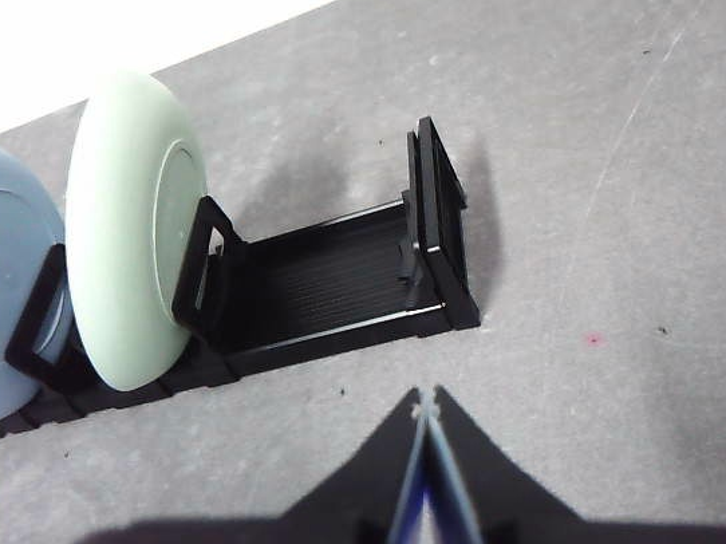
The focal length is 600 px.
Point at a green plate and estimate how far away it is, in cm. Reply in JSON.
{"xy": [130, 228], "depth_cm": 31.2}
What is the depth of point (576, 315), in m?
0.361
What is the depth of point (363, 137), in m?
0.543
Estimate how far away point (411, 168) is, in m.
0.373
